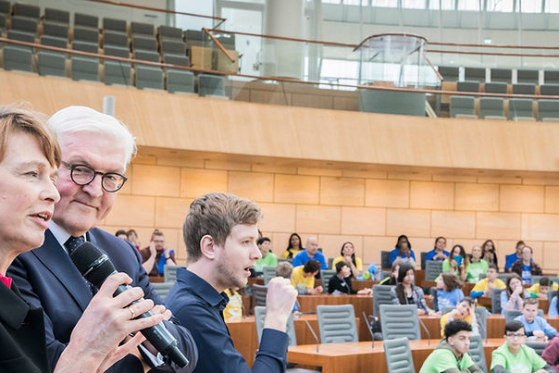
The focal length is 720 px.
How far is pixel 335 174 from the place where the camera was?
13.6 metres

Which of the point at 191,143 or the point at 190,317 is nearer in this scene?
the point at 190,317

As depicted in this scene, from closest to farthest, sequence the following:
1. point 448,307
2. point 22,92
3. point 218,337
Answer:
1. point 218,337
2. point 448,307
3. point 22,92

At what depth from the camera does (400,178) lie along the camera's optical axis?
13.8 m

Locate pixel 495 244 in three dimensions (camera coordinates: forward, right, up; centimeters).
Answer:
(1379, 425, -114)

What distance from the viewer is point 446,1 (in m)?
18.2

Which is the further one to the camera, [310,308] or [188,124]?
[188,124]

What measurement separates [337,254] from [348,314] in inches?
263

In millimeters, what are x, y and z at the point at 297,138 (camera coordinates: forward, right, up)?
(11979, 306, 796)

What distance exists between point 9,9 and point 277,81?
13.8 feet

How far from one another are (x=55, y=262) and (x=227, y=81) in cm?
1040

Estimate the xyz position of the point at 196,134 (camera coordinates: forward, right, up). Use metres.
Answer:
(11.38, -1.29, 0.80)

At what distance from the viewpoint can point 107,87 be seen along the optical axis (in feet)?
35.7

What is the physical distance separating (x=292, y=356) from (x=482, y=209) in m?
9.14

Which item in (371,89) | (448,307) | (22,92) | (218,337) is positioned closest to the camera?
(218,337)

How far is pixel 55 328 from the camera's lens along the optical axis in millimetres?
1229

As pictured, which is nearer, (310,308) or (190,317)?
(190,317)

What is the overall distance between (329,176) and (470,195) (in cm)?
282

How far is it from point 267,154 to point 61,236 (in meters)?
10.5

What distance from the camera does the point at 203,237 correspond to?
1725 millimetres

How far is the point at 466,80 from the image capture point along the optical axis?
13.0 meters

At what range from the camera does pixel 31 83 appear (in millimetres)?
10288

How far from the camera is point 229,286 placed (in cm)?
170
